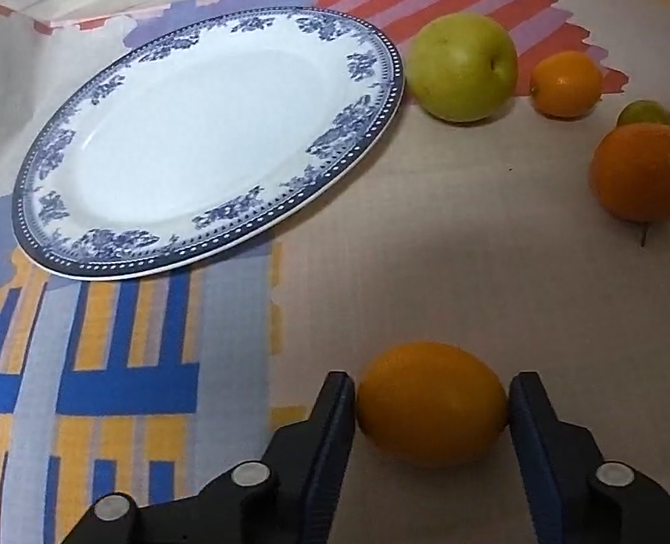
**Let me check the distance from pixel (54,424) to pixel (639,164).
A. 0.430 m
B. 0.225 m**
B

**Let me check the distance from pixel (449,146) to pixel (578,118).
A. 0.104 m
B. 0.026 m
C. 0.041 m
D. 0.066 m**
D

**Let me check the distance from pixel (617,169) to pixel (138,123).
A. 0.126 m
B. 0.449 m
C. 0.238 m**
C

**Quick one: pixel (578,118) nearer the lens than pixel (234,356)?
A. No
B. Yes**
A

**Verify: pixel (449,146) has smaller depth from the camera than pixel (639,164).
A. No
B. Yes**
A

